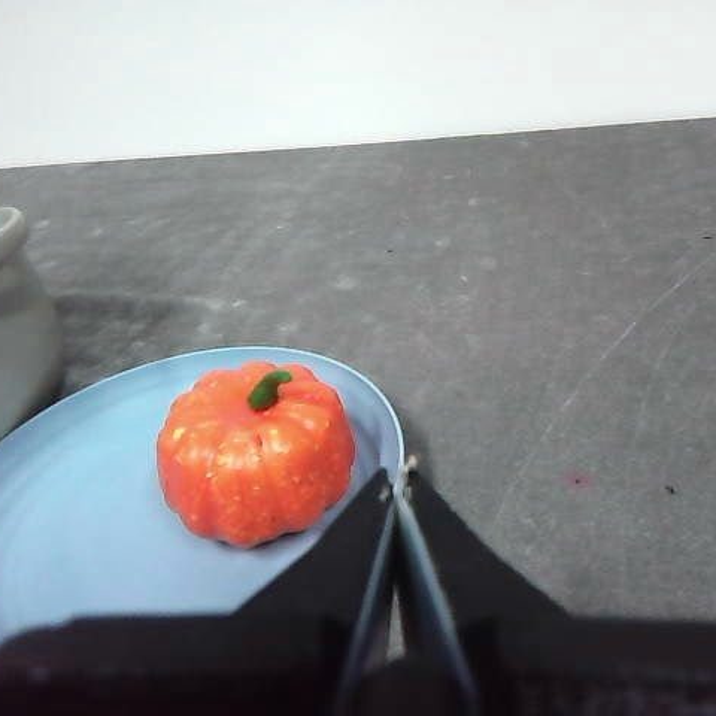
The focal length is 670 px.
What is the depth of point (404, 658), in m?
0.095
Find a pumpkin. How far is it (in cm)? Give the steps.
Location: (255, 455)
Opposite edges: (161, 482), (348, 420)
Size in pixels = √((348 − 161)² + (482 − 420)²) = 197 px
True size ≈ 7.8 cm
Distance = focal length × true size ÷ size in pixels = 670 × 7.8 ÷ 197 = 26.5 cm
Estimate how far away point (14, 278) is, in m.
0.316
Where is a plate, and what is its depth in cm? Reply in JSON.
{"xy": [72, 509], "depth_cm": 31.5}
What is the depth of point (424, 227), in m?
0.553
